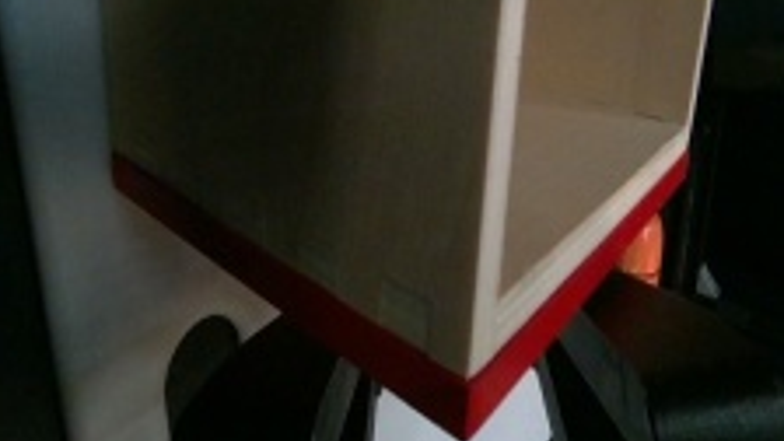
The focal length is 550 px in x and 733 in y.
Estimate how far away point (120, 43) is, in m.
0.109
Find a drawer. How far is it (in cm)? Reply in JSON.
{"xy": [344, 29], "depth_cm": 6.6}
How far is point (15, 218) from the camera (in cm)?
11.0
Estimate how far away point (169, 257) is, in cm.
13.6
